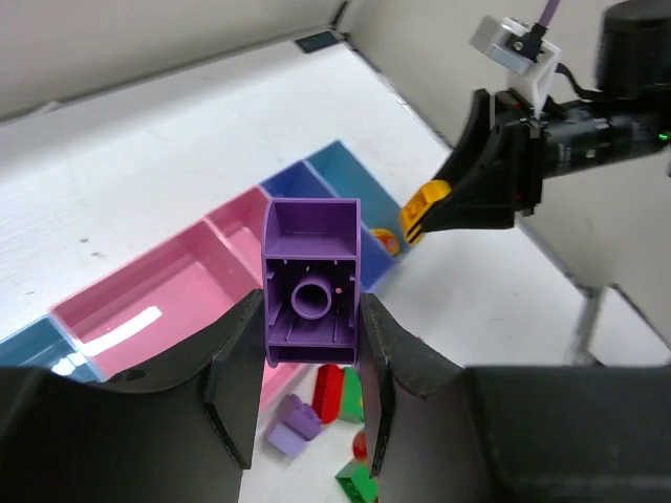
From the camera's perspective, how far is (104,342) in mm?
367

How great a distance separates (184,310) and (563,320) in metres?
0.625

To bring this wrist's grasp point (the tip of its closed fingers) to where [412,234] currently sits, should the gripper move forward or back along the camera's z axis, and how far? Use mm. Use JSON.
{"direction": "forward", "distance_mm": 246}

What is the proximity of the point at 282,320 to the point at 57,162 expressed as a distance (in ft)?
1.312

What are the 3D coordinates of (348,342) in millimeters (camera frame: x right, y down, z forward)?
(7, 29, 139)

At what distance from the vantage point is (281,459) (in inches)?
15.56

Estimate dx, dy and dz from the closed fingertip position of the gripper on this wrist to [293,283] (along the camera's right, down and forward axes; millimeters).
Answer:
(-8, -6, 5)

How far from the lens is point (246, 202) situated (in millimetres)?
453

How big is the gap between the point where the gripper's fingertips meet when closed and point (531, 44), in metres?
0.263

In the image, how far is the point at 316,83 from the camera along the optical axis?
2.231ft

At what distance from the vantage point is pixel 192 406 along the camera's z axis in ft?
0.224

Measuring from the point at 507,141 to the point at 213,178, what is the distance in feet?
1.103

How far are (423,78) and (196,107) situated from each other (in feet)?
1.606

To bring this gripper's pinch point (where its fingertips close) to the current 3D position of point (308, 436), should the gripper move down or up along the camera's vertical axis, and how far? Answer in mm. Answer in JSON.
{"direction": "down", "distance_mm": 146}

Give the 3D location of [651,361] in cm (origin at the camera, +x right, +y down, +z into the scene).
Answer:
(60.5, 19.7, 75.9)

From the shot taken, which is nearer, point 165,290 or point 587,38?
point 165,290

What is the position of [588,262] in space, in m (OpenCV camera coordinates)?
(0.521, 0.014, 0.814)

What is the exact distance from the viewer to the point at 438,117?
0.849m

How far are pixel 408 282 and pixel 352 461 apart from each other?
24.8 cm

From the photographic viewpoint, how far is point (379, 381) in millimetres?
82

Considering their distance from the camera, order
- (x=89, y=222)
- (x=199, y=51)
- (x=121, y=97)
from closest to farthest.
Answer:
(x=89, y=222) → (x=121, y=97) → (x=199, y=51)

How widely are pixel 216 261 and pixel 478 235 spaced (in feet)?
1.525

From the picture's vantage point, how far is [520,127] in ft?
1.005

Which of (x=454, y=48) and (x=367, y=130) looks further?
(x=454, y=48)

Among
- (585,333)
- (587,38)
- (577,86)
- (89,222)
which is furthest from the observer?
(585,333)

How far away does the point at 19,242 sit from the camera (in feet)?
1.228
